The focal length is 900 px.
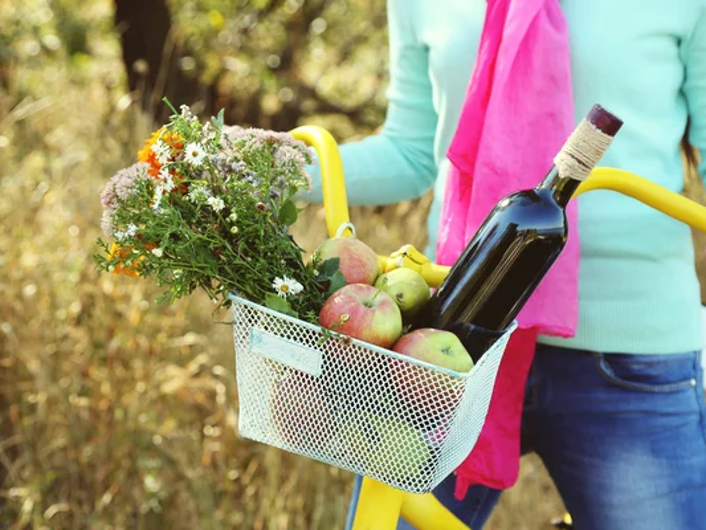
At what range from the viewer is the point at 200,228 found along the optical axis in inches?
45.3

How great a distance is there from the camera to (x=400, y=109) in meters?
1.88

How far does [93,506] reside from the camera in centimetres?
294

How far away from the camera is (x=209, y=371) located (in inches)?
129

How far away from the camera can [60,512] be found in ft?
9.36

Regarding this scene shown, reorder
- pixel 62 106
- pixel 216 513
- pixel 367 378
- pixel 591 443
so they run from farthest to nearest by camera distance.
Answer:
pixel 62 106 → pixel 216 513 → pixel 591 443 → pixel 367 378

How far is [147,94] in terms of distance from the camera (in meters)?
5.11

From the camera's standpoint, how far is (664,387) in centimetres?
167

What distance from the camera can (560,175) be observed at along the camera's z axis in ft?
3.95

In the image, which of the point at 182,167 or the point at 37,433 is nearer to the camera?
the point at 182,167

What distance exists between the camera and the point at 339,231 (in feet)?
4.38

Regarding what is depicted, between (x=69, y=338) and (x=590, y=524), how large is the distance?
1.90m

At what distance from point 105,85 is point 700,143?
3208 millimetres

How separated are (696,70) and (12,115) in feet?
8.98

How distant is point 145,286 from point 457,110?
1.65 meters

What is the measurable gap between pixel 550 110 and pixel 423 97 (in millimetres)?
370

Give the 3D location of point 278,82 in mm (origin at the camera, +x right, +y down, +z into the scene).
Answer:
(-505, -1239, 6132)

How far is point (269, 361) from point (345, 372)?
11cm

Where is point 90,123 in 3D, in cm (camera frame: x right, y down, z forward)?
(-109, -59, 375)

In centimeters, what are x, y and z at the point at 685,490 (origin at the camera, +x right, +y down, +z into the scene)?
(61, 42, 167)

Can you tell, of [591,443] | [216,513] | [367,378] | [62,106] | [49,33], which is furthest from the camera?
[49,33]

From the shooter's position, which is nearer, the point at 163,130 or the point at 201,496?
the point at 163,130
